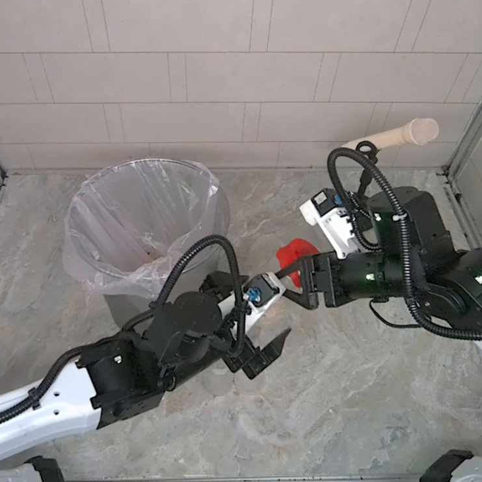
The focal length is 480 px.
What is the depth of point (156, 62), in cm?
103.7
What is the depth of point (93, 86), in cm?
107.6
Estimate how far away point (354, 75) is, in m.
1.06
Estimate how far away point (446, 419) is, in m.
0.84
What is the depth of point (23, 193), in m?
1.18
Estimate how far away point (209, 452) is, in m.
0.81
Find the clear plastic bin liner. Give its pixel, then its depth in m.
(122, 220), 0.889 m
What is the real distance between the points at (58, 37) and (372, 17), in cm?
63.7
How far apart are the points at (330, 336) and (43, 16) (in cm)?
84.9
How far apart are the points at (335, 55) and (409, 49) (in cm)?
15.4
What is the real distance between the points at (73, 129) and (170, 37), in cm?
34.4
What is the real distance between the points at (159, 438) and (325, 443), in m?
0.28
